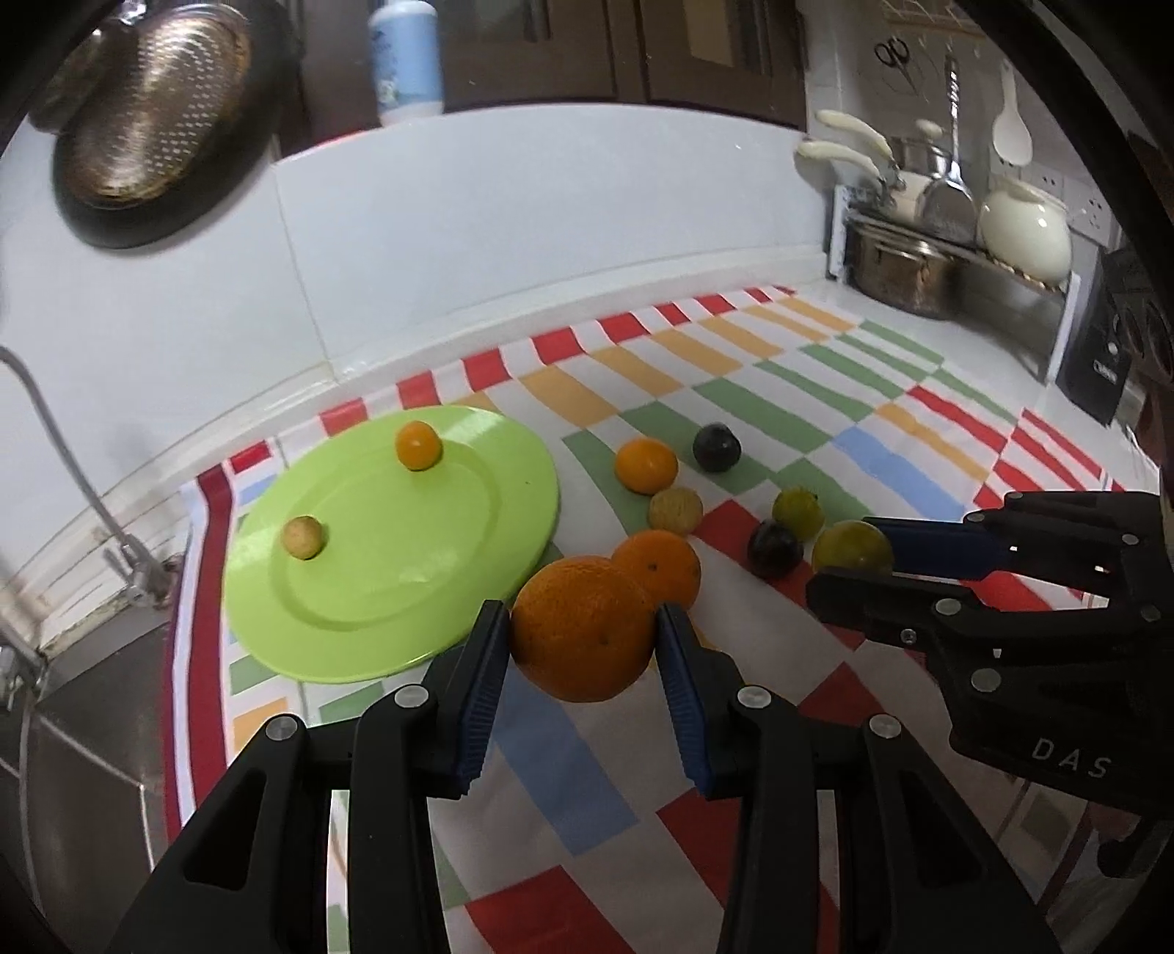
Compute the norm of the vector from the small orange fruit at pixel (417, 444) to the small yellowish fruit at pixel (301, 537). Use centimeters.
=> 9.6
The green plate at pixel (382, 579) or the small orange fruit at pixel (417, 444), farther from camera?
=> small orange fruit
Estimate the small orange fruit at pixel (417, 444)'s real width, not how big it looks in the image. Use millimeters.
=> 30
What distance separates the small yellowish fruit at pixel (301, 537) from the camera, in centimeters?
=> 22.6
